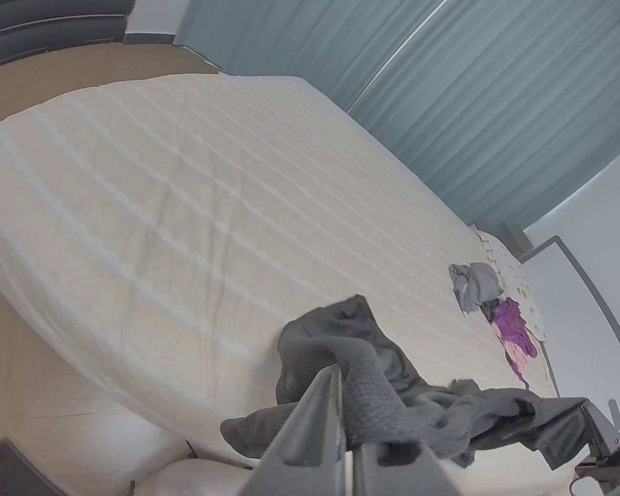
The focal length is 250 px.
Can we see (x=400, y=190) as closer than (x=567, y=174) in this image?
Yes

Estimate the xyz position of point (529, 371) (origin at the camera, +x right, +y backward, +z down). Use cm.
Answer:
(89.4, -70.8, 53.4)

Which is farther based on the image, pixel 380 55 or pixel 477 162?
pixel 477 162

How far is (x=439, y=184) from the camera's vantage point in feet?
5.464

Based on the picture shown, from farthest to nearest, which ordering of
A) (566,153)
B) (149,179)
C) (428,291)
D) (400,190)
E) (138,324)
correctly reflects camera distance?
(566,153)
(400,190)
(428,291)
(149,179)
(138,324)

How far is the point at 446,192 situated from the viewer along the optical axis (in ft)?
5.506

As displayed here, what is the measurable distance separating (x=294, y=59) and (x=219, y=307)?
72.29 inches

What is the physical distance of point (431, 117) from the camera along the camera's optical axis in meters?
1.400

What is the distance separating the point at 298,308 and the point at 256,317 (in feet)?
0.236

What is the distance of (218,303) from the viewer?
0.316m

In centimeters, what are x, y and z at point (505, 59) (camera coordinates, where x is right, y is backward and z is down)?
(117.3, -98.4, -120.4)

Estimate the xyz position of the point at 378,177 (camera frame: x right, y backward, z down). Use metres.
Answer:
(0.265, -0.924, -0.281)

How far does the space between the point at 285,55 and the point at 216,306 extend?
1.866 m

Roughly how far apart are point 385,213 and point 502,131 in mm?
1358

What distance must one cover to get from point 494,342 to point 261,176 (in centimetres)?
90.7

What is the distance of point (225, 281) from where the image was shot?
0.340 metres

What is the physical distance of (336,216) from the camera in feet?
1.916

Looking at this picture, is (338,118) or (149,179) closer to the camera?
(149,179)

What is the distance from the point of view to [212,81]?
25.87 inches

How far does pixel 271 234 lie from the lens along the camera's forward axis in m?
0.436

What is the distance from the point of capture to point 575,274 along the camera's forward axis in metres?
0.951

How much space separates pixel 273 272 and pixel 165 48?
2.250 m

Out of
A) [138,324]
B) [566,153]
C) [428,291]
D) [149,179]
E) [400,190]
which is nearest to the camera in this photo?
[138,324]
